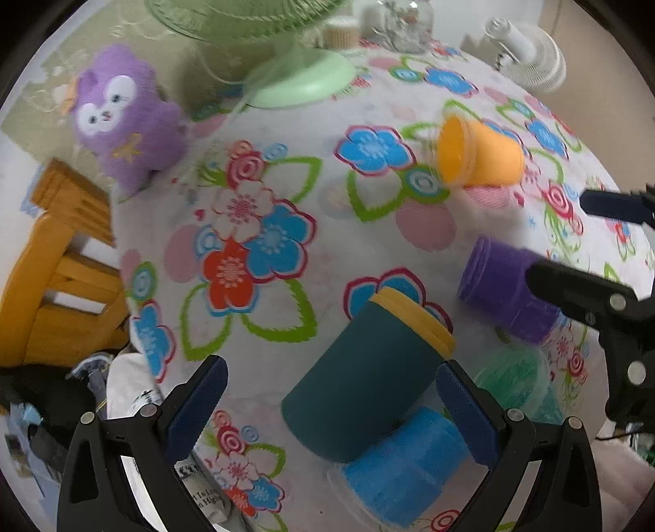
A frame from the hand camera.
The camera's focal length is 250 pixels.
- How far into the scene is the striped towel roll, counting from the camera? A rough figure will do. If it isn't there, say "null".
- null
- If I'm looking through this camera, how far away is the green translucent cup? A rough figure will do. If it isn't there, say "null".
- Approximately 148 mm.
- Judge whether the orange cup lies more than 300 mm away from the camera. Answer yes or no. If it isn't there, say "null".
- No.
